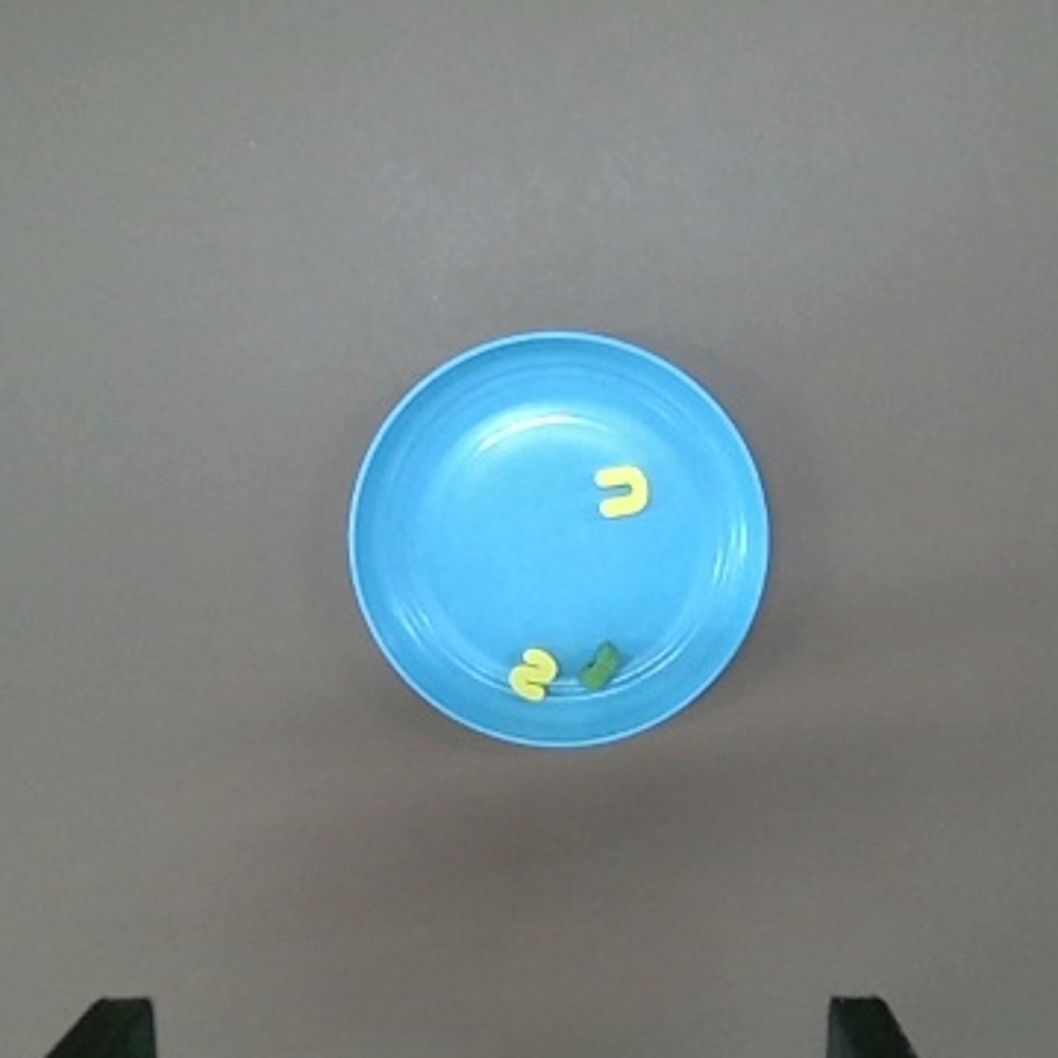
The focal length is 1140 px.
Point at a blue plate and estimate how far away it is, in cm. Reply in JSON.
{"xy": [489, 556], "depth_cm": 55.8}
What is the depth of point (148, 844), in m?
0.59
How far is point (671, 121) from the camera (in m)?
0.53
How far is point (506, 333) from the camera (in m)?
0.55
